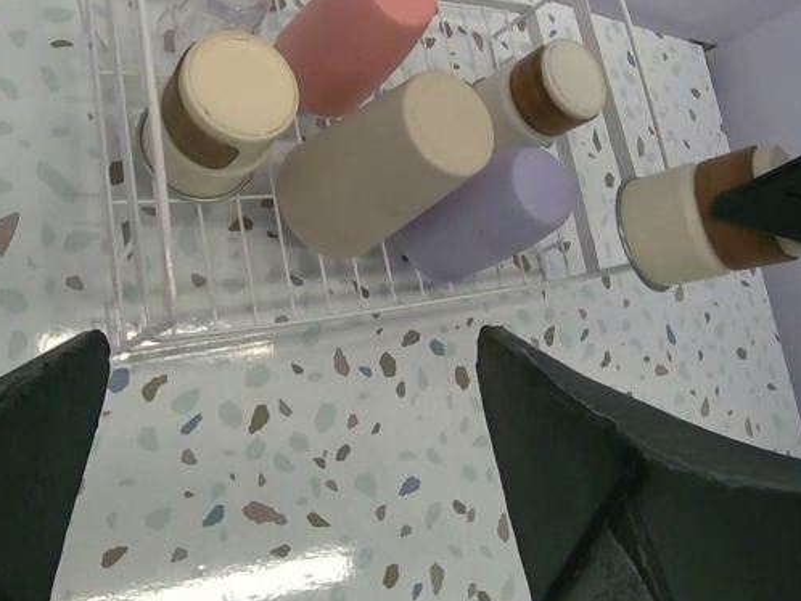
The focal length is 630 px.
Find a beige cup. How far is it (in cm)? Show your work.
Position in the image: (359, 180)
Endpoints: (352, 115), (417, 214)
Span in pixels = sqrt((417 - 352)**2 + (214 - 115)**2) = 118 px
Real span ~ 6.7 cm
Depth = focal length * real span / span in pixels = 630 * 6.7 / 118 = 35.8 cm
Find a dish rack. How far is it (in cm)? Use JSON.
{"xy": [213, 270], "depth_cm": 43.1}
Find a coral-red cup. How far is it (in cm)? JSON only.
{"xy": [359, 28], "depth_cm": 37.0}
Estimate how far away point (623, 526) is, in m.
0.079
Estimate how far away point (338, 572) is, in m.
0.417
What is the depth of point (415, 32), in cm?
37.4
